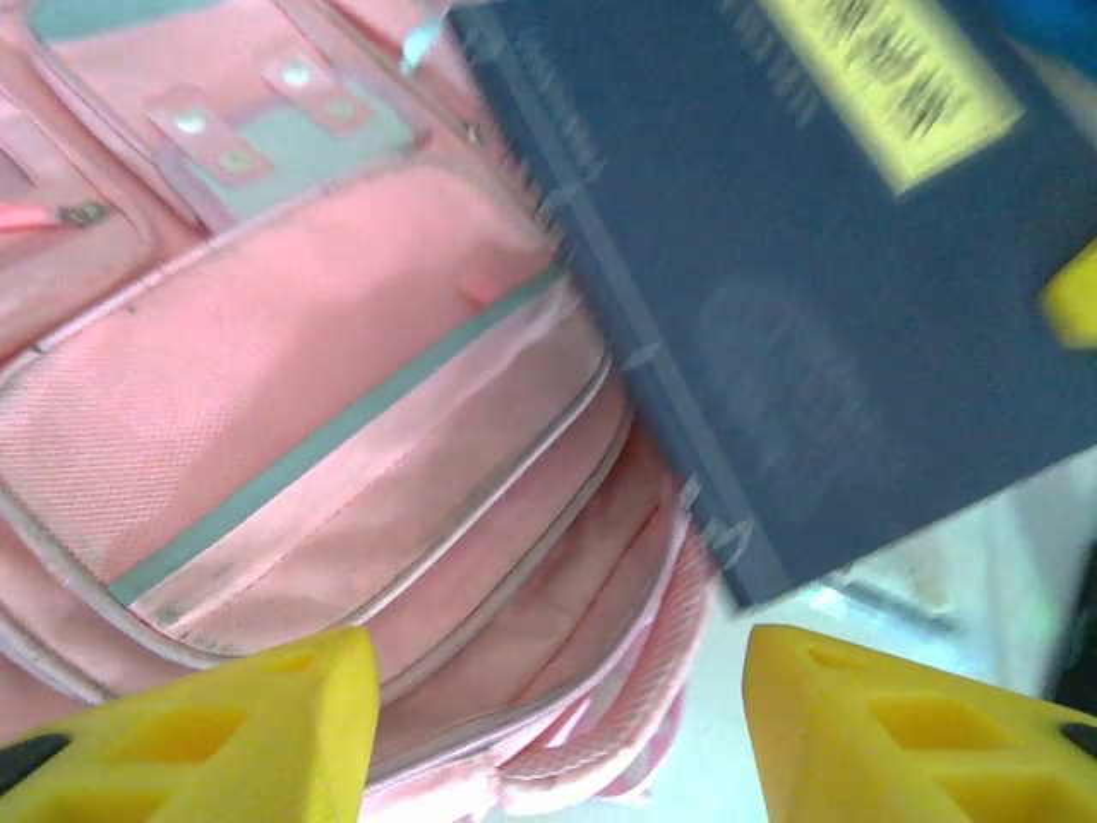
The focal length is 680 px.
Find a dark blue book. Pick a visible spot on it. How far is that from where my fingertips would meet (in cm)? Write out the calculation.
Where the fingertips would meet: pixel (560, 661), depth ≈ 9.4 cm
Dark blue book: pixel (816, 204), depth ≈ 17.6 cm
Forward = object depth - fingertip depth = 17.6 - 9.4 = 8.2 cm
Right of the fingertips ≈ 6.8 cm
Down from the fingertips ≈ -8.9 cm
Distance = √(forward² + right² + down²) = √(8.2² + 6.8² + (-8.9)²) = 13.9 cm
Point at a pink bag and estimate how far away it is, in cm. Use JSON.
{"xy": [311, 386], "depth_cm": 25.2}
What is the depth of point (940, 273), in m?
0.166
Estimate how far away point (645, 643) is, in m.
0.251
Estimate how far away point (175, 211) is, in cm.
28.6
